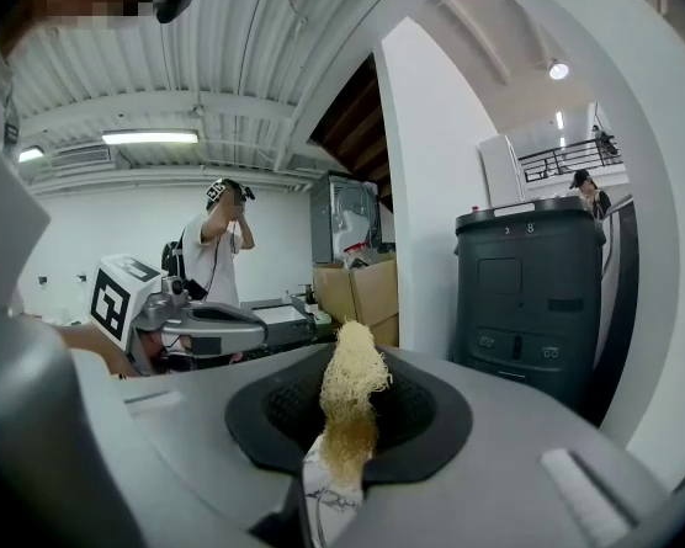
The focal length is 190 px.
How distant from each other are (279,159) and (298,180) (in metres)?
0.590

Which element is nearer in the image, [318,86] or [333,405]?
[333,405]

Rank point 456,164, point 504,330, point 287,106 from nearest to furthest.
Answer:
point 504,330 → point 456,164 → point 287,106

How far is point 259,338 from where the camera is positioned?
190 millimetres

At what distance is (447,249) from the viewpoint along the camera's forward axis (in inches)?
36.35

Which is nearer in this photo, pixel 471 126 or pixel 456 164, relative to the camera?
pixel 456 164

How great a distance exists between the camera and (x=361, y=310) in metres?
0.785

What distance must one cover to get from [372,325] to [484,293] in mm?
479

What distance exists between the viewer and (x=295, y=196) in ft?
10.878

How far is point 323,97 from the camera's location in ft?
4.154

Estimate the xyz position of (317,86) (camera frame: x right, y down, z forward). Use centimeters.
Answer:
(-24.9, -157.9, 113.5)

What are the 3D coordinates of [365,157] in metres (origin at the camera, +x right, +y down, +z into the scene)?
(0.267, -1.444, 2.022)

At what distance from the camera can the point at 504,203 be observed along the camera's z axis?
1176 millimetres

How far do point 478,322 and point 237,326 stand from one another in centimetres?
76.9

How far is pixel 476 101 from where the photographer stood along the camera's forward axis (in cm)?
151.9

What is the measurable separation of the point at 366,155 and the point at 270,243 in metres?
2.144

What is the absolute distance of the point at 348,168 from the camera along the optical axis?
2.258m

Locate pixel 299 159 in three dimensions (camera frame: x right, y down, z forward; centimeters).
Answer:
(-67.4, -173.1, 250.7)

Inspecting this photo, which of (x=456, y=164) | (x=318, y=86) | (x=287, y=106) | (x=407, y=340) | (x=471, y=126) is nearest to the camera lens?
(x=407, y=340)

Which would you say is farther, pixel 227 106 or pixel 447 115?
pixel 227 106

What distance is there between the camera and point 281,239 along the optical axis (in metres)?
3.236

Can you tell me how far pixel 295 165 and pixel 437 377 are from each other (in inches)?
127.31

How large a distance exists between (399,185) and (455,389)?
34.96 inches
